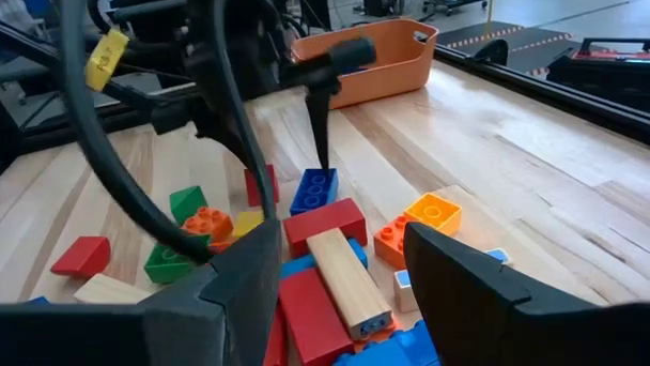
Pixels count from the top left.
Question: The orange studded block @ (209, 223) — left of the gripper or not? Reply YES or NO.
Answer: YES

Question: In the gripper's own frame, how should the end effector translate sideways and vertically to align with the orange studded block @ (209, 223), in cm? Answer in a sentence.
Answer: It's 10.4 centimetres left and 9.1 centimetres down in the gripper's frame.

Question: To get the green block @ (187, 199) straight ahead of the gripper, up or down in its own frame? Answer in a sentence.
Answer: To aim directly at the green block @ (187, 199), the end effector must shift, in its own frame, down.

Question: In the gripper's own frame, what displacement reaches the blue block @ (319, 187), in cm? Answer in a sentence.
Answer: The fingertips will meet the blue block @ (319, 187) after a gripper-frame move of 0.6 centimetres left, 6.6 centimetres down and 19.9 centimetres forward.

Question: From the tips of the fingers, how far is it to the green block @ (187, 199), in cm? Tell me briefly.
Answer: Close to 25.4 centimetres.

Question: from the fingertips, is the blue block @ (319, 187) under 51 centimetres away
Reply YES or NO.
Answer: YES

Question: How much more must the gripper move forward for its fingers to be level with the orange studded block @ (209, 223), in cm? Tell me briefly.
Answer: The orange studded block @ (209, 223): 17.7 centimetres.

